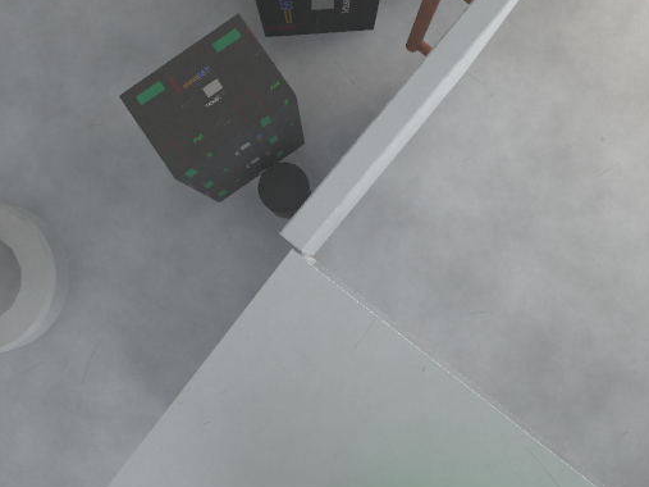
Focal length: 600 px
Depth reading at the cylinder near (x=283, y=189) in metres? Just the number.
Answer:
0.465
Compare the point at (x=138, y=159) with the box near (x=218, y=112): which one is closer to the camera?
Answer:
box near (x=218, y=112)
Figure out the depth difference between the point at (x=170, y=27) and the closer point at (x=261, y=58)
Measure in metres. Just the number.
Answer:
0.160
Estimate how far from the lens the point at (x=195, y=485) is. Measure in metres. Just the number.
Answer:
0.273
camera to the point at (x=118, y=464) distance pls
Measure in metres. Just the number.
Answer:
0.520
From the camera, how far is the point at (x=467, y=323) in metres? Just the number.
Answer:
0.523
Distance of the cylinder near (x=283, y=189) relative to the box near (x=218, y=112) in metres? Just the number.
Answer:
0.108
What's the distance to the point at (x=295, y=8) from the camera position in metres? Just the number.
Answer:
0.473
